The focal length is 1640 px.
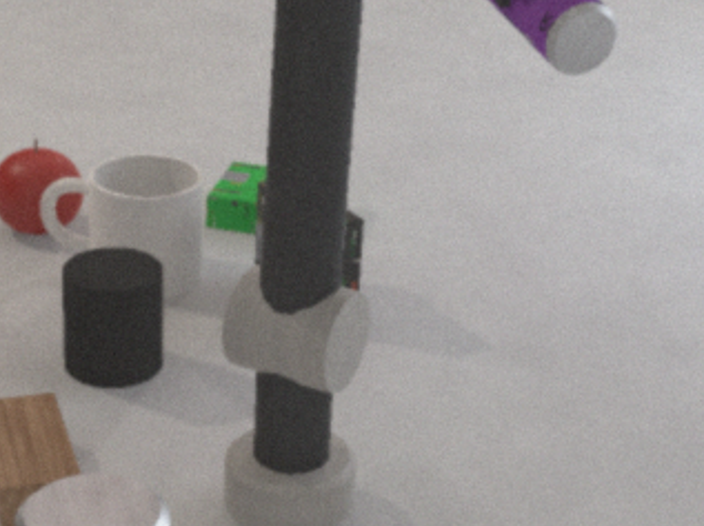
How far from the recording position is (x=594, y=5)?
1066 mm

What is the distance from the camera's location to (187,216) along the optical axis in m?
1.13

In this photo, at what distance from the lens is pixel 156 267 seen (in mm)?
1034

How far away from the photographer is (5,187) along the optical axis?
3.912ft

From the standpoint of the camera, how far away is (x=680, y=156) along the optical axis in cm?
144.1

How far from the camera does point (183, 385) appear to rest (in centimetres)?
104.2

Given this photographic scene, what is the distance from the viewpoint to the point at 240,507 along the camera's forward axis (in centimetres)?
89.9

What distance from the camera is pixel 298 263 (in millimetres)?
841
